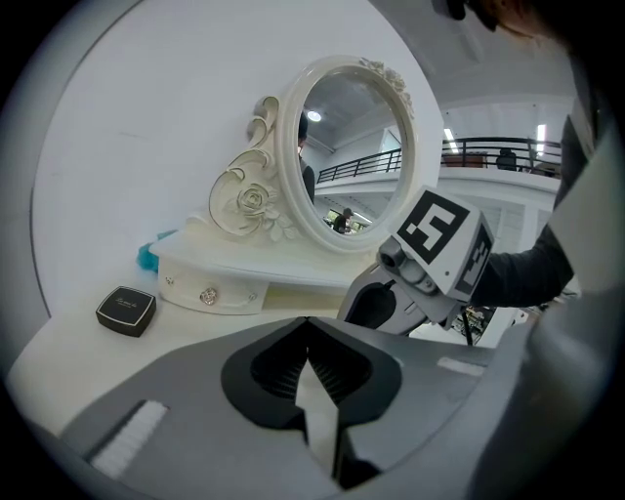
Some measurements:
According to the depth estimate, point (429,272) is 9.4 cm from the camera.
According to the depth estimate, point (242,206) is 26.5 cm from the camera.
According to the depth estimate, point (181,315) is 15.8 cm from the camera.
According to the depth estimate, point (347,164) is 472.5 cm from the camera.
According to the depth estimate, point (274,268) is 25.0 cm from the camera.
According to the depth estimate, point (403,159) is 47.4 cm from the camera.
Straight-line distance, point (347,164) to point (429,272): 567.9 cm.
